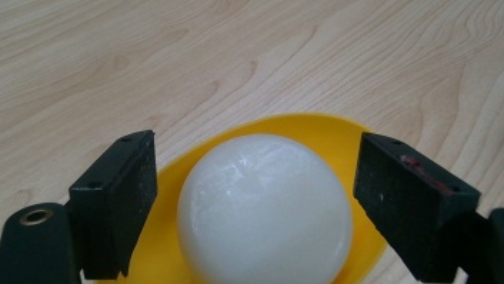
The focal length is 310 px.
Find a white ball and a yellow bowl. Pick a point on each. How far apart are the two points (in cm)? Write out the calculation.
White ball: at (264, 217), depth ~ 10.6 cm
Yellow bowl: at (159, 283), depth ~ 12.4 cm
Offset in the image plane ~ 5.1 cm
Depth offset = 12.4 - 10.6 = 1.8 cm
Total distance = sqrt(offset in the image plane**2 + depth offset**2) = sqrt(5.1**2 + 1.8**2) = 5.4 cm
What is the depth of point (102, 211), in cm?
6.7
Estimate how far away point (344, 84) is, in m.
0.22
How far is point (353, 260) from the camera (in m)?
0.11
